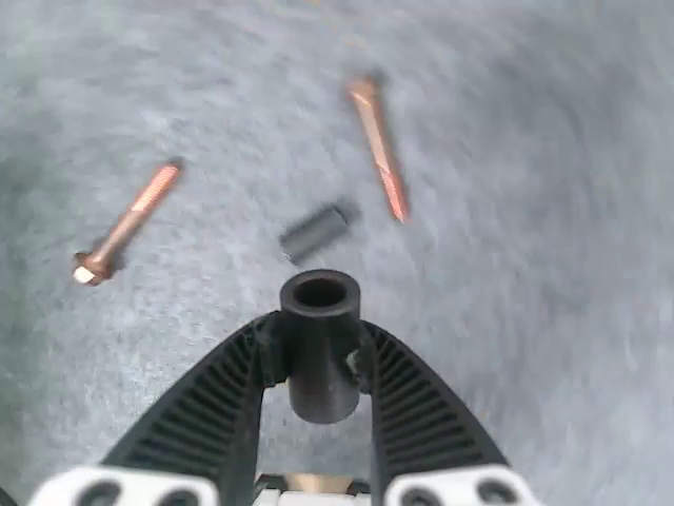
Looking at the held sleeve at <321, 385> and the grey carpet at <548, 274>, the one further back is the grey carpet.
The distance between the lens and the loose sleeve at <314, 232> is 0.239 metres.
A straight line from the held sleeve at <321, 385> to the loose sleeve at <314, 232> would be 0.129 metres long.
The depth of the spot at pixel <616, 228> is 0.254 metres.
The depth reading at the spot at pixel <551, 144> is 0.245 metres.
